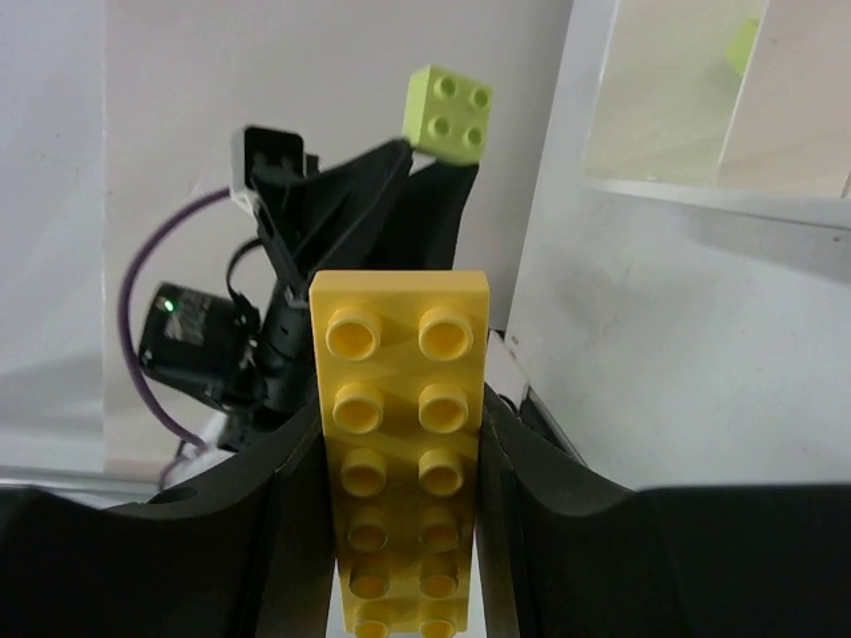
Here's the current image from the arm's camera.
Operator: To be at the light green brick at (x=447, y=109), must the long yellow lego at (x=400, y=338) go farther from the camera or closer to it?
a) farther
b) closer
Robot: a
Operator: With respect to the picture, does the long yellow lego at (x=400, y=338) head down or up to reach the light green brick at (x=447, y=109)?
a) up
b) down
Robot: a
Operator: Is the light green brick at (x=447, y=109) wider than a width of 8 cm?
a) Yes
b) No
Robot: b
